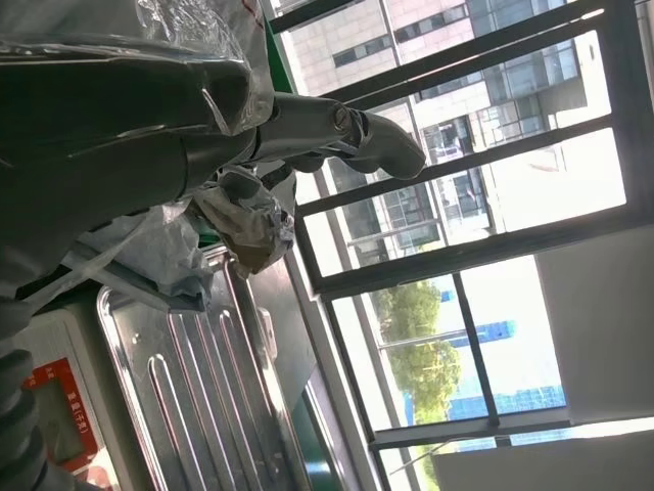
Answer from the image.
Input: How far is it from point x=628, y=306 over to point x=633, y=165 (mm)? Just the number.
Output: 682
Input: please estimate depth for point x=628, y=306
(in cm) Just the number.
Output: 223.7
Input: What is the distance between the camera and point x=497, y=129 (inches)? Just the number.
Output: 95.4
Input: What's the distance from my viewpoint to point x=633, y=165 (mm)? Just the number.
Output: 2119
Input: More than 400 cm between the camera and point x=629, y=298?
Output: No
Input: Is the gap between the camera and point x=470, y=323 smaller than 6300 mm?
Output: Yes
